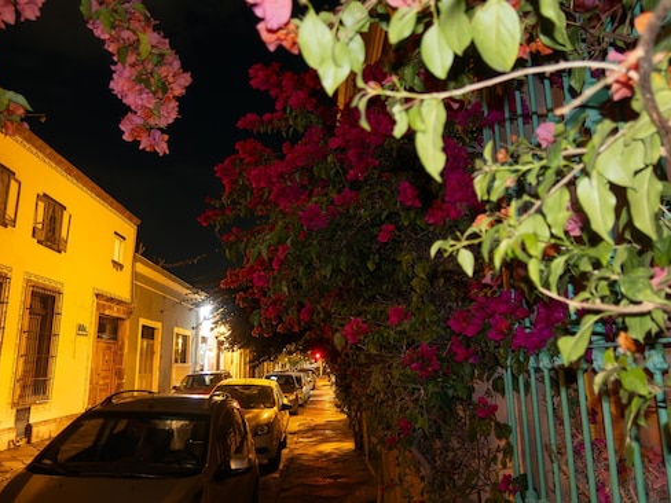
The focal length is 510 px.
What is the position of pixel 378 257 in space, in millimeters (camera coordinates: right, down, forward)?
(335, 48, 3968)

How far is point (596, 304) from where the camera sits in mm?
1093

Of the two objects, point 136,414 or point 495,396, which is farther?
point 136,414

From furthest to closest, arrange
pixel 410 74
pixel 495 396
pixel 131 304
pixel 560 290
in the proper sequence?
pixel 131 304, pixel 495 396, pixel 410 74, pixel 560 290

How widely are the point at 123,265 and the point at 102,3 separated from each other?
1580 cm

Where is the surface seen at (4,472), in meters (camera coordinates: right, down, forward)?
(-5.58, 3.72, 8.60)

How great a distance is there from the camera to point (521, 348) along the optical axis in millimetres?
2617

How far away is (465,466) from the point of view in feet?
11.9

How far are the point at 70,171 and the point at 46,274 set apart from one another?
9.19ft

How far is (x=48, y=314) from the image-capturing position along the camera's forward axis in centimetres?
1233

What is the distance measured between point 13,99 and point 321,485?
8.56 metres

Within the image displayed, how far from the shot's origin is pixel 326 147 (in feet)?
13.2

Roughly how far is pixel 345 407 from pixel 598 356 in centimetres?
1080

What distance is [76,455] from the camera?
4548 mm

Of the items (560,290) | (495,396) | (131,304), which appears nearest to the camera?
(560,290)

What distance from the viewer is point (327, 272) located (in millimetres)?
3658

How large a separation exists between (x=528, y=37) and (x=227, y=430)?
185 inches

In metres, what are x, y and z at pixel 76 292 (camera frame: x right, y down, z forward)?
(-6.93, 1.08, 13.63)

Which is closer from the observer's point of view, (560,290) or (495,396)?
(560,290)

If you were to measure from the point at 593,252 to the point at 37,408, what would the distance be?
13221 millimetres

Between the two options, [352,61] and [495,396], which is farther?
[495,396]

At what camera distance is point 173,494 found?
3861 mm

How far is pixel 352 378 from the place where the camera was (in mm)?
7721
